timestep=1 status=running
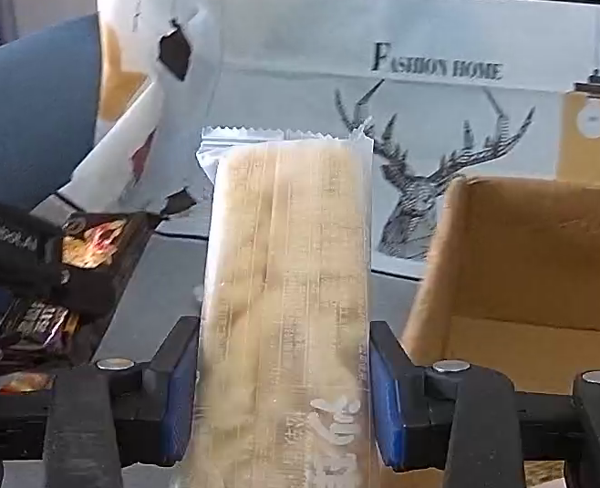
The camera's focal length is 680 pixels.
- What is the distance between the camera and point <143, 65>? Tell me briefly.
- Approximately 0.552 metres.
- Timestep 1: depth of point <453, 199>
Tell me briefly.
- Somewhere near 0.370 metres.
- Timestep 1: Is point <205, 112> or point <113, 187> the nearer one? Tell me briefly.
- Closer: point <113, 187>
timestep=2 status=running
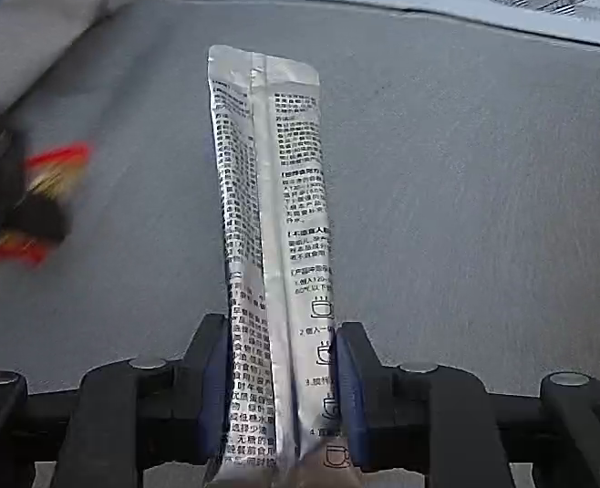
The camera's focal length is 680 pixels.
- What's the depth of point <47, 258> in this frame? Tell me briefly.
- 0.286 metres.
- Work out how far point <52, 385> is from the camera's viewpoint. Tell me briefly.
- 0.244 metres or so.
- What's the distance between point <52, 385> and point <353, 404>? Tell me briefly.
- Close to 0.175 metres.
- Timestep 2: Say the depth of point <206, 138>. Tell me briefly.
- Depth: 0.328 metres.
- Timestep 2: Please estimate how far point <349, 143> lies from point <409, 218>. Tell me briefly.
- It's about 0.051 metres.
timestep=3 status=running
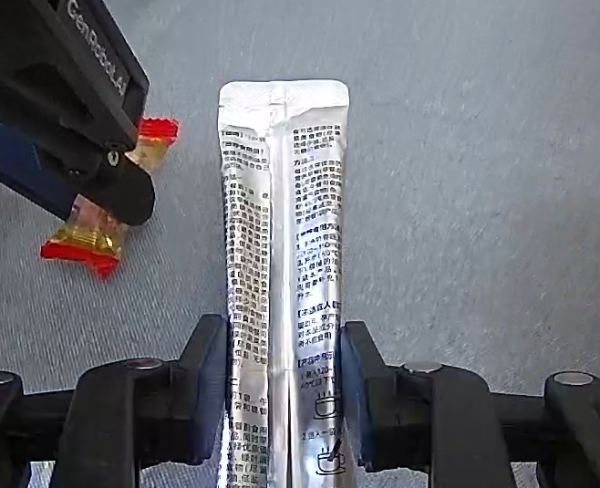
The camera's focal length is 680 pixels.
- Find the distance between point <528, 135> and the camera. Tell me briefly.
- 0.280 metres from the camera.
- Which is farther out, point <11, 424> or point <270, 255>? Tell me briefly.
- point <270, 255>
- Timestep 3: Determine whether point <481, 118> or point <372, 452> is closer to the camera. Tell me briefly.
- Point <372, 452> is closer.
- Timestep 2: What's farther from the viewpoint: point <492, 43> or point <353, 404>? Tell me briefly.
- Point <492, 43> is farther.
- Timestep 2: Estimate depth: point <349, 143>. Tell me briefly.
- Roughly 0.315 metres from the viewpoint.
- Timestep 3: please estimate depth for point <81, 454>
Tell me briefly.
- Around 0.073 metres.
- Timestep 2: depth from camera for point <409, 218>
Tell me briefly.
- Roughly 0.287 metres.
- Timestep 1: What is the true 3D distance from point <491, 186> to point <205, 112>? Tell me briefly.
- About 0.387 metres, straight-line.
